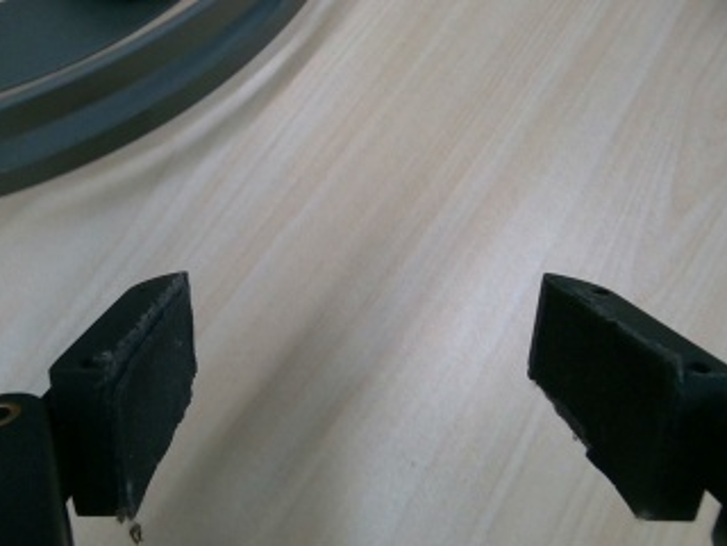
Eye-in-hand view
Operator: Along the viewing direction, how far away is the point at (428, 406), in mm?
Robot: 162 mm
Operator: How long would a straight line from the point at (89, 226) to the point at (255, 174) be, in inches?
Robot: 2.2 in
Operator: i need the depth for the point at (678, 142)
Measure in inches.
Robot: 8.4 in
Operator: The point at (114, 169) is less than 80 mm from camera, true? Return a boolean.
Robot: False
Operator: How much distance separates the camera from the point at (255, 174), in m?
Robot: 0.167 m
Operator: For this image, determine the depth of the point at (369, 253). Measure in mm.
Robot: 170 mm
